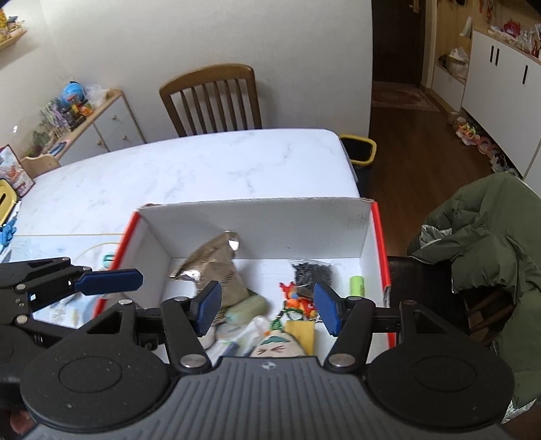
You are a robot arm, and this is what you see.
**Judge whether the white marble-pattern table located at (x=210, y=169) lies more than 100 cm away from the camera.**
No

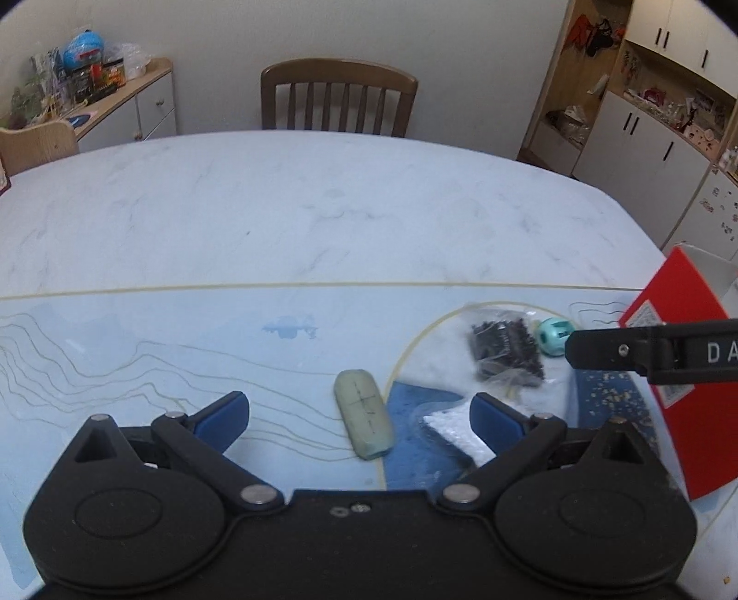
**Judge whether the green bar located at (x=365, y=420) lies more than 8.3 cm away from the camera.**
Yes

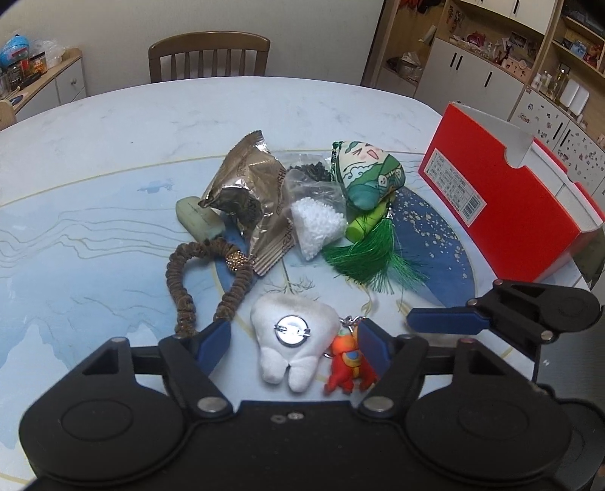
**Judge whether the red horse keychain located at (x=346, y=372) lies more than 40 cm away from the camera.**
No

